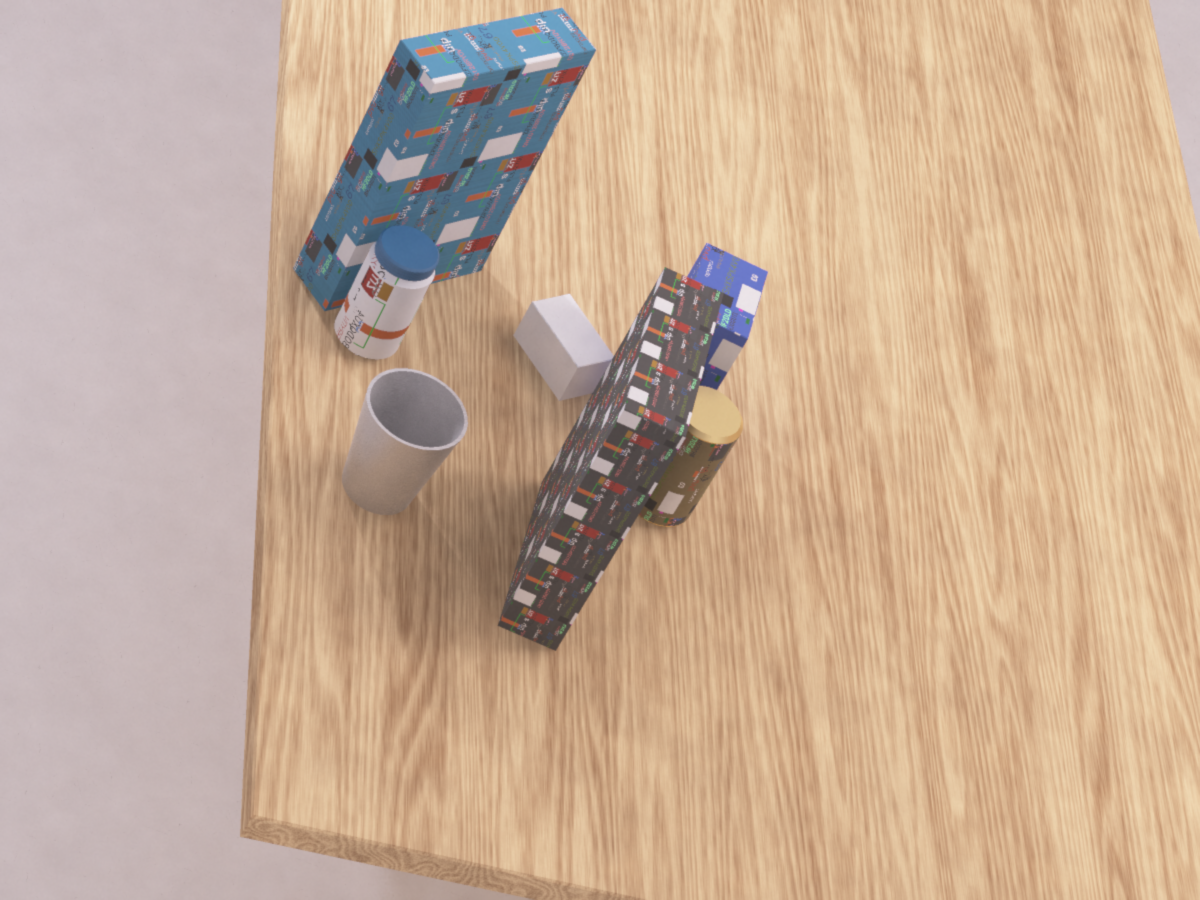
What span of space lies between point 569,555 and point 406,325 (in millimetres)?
315

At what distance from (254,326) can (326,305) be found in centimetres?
98.7

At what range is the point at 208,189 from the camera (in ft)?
13.79

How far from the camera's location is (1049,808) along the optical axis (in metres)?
3.05

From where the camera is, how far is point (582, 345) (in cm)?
314.2

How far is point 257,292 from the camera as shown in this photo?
4.12 m

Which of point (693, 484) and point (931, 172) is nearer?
point (693, 484)

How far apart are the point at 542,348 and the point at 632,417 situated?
410 mm

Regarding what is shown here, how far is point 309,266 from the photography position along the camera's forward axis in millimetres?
3112

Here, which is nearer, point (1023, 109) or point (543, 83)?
point (543, 83)

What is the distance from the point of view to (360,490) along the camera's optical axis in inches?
116.45

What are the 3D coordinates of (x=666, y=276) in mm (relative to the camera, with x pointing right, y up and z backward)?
(54, 142, -2880)

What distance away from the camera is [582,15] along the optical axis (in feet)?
11.62

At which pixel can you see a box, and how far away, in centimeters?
[563, 346], 313.2 centimeters

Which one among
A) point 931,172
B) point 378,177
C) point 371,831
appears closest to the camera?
point 371,831

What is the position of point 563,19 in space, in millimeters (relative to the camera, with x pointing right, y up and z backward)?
(-32, 373, -3045)

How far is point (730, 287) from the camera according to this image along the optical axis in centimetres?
309.5

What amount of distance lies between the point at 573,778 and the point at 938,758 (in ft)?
1.18
